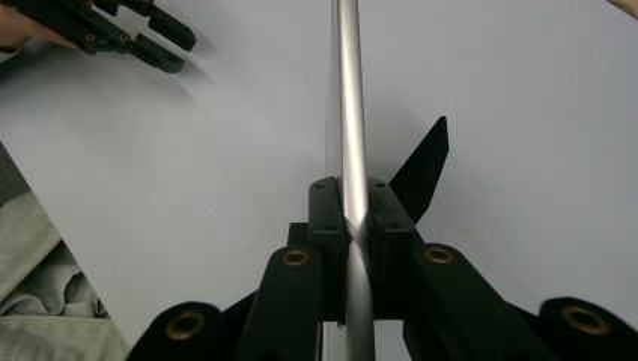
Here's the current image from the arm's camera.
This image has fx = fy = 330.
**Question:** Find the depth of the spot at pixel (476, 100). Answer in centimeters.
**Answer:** 28.2 centimeters

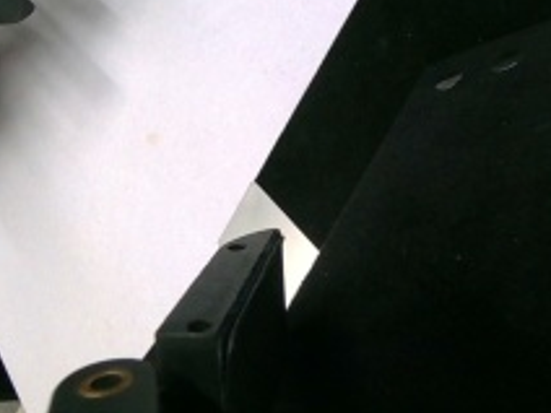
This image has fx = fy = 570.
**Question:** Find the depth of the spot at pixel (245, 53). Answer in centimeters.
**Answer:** 22.7 centimeters

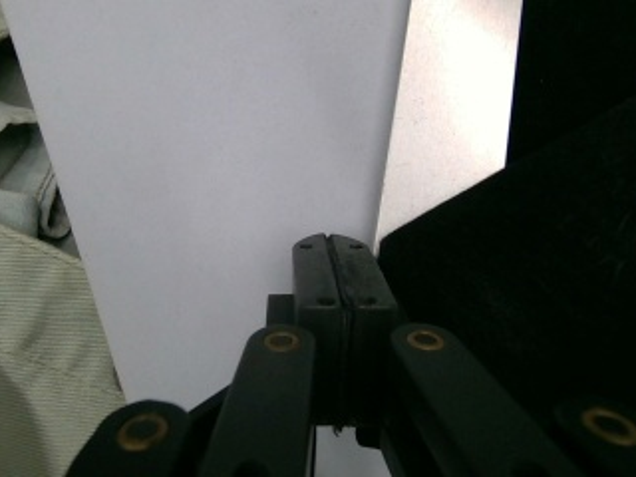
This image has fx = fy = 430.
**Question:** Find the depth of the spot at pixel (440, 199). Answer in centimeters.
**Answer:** 11.3 centimeters

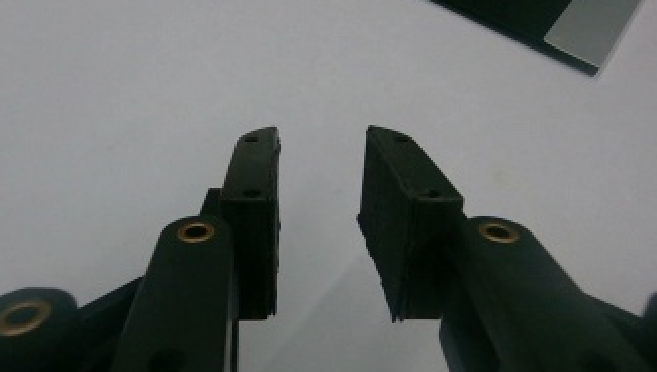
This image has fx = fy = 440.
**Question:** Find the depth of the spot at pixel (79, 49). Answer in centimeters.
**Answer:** 19.0 centimeters

